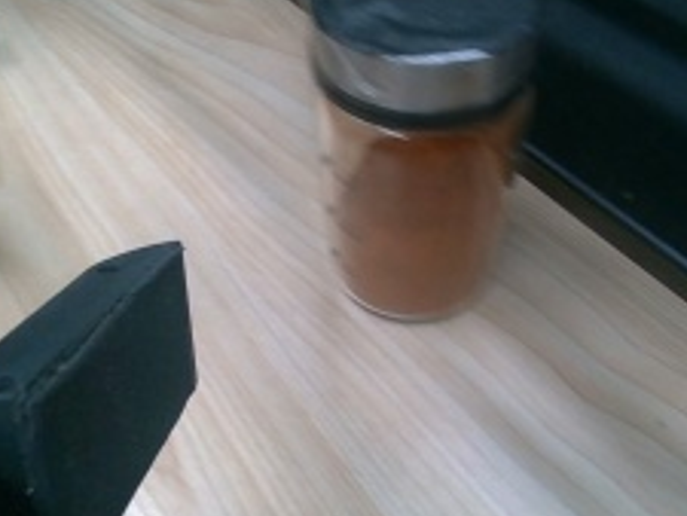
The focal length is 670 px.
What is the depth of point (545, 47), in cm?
27.3
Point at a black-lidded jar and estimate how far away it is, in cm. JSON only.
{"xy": [422, 1], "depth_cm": 14.1}
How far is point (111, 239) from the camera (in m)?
0.205
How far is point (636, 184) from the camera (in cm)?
22.0
